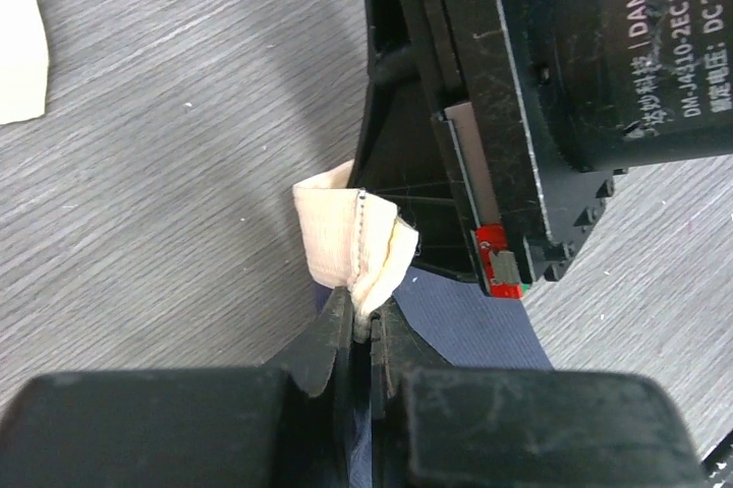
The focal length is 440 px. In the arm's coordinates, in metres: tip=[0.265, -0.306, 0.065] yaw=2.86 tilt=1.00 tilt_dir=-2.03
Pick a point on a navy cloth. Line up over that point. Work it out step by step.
Navy cloth: at (473, 325)
Where the gripper would land: (333, 297)
Gap right in the picture ≈ 0.064 m
Gap up in the picture ≈ -0.014 m
Picture right, in the arm's axes = (cos(yaw), sin(yaw)) = (cos(2.86), sin(2.86)) = (-0.961, 0.278)
Picture up, in the arm's axes = (-sin(yaw), cos(yaw)) = (-0.278, -0.961)
Move = gap right · picture right + gap up · picture up = 0.064 · (-0.961, 0.278) + (-0.014) · (-0.278, -0.961) = (-0.058, 0.031) m
Target = tip + move = (0.265, -0.306) + (-0.058, 0.031) = (0.207, -0.275) m
Distance to move = √((-0.058)² + 0.031²) = 0.066 m
Lined up before moving (within 0.02 m)? 0.066 ≥ 0.02, so no
